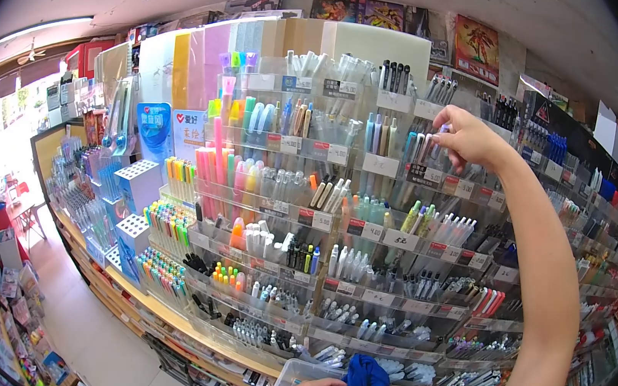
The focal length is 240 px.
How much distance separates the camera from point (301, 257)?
370mm

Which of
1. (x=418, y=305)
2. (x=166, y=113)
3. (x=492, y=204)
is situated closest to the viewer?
(x=492, y=204)

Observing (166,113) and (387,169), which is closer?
(387,169)

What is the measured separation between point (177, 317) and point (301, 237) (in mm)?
487

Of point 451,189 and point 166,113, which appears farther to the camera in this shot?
point 166,113

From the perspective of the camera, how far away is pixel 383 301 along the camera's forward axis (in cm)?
36.2

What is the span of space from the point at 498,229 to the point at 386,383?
35.6 centimetres

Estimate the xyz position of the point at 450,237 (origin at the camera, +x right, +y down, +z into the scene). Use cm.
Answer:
(22.6, 7.0, 32.1)

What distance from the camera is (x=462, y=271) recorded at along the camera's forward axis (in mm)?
340

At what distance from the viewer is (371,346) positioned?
0.365 m

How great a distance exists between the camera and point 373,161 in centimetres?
35.0

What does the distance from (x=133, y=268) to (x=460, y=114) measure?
0.849m

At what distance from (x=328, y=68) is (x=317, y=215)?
257mm

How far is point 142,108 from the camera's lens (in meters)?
0.577

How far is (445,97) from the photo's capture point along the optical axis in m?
0.314

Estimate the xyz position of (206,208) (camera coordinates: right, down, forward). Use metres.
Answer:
(-0.218, 0.033, 0.464)

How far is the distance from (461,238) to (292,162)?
31.3cm

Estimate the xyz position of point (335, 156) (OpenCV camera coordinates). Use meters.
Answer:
(0.042, -0.057, 0.368)

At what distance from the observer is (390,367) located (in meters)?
0.360

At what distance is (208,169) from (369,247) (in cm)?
32.7

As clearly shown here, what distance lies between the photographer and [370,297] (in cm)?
36.7

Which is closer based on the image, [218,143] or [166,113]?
[218,143]

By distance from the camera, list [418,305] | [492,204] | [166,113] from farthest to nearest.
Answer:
[166,113], [418,305], [492,204]
